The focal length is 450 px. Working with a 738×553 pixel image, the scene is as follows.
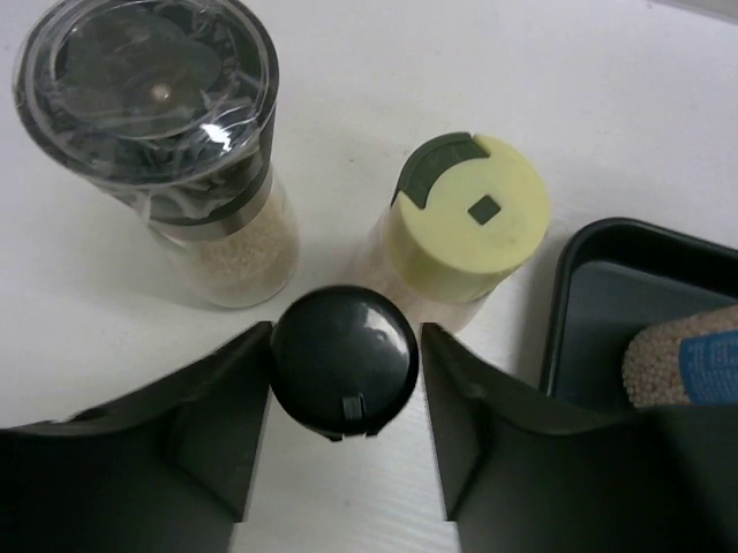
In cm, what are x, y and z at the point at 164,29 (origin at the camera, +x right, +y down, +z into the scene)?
(-4.9, -6.4, 11.1)

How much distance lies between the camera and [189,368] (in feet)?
0.334

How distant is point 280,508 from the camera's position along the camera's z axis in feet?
0.666

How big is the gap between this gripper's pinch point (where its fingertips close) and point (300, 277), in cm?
9.1

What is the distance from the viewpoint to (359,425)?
0.384ft

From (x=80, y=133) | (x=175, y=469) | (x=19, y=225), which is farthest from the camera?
(x=19, y=225)

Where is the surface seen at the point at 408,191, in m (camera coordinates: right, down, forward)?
(0.014, -0.027, 0.133)

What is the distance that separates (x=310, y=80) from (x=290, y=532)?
0.244 metres

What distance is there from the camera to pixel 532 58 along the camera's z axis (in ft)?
0.947

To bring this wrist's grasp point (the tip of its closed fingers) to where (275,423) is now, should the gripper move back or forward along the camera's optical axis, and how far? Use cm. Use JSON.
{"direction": "forward", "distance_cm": 6.4}

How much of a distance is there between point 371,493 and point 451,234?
138mm

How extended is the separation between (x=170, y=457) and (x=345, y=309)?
6.1 cm

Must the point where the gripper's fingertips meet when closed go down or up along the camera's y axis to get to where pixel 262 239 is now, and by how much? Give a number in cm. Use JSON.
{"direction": "up", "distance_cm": 3.4}

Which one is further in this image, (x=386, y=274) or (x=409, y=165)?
(x=386, y=274)

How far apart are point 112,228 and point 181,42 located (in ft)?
0.500

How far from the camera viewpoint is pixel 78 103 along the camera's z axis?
0.103m

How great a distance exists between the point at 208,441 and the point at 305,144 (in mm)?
200

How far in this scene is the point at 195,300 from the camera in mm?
226

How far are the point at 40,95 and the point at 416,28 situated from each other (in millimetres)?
246

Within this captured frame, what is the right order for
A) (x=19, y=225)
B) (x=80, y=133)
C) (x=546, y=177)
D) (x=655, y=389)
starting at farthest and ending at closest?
(x=546, y=177) > (x=19, y=225) > (x=655, y=389) > (x=80, y=133)

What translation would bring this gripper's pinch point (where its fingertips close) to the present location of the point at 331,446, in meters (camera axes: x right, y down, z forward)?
(-0.009, 0.061, 0.063)

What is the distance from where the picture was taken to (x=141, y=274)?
22.8cm

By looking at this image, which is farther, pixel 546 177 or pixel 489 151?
pixel 546 177

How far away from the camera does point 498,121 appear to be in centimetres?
27.2

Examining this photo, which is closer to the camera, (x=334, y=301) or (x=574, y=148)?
(x=334, y=301)

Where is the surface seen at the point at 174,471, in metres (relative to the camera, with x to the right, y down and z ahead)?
(-0.031, 0.032, 0.075)

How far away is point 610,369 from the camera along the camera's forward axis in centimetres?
23.4
